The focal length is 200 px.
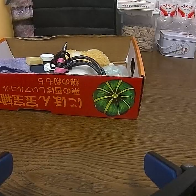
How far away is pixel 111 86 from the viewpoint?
27.6 centimetres

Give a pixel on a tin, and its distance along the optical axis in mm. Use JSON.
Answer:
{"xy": [177, 43], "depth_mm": 537}

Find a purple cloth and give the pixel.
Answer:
(5, 64)

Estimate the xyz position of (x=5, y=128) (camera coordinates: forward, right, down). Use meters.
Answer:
(0.279, -0.136, 0.045)

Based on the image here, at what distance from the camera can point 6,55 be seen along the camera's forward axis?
0.48m

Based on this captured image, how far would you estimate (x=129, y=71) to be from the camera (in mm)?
427

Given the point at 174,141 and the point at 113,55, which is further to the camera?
the point at 113,55

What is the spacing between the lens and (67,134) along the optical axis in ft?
0.90

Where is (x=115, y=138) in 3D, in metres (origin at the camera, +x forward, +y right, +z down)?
(0.269, 0.024, 0.053)

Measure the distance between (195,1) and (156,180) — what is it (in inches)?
25.10

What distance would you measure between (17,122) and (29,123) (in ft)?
0.07

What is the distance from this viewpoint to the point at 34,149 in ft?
0.81

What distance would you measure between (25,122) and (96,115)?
0.11 meters

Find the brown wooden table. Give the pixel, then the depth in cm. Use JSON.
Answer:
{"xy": [80, 136], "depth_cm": 27.1}

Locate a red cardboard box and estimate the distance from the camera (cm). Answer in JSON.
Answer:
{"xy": [46, 95], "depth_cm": 29.2}

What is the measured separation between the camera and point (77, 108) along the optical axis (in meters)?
0.30

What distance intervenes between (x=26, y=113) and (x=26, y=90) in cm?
4.3

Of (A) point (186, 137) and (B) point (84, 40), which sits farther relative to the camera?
(B) point (84, 40)

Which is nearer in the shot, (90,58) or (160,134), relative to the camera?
(160,134)

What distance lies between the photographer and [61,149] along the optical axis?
0.818 feet

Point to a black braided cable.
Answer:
(88, 64)

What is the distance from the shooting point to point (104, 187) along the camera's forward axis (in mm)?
203
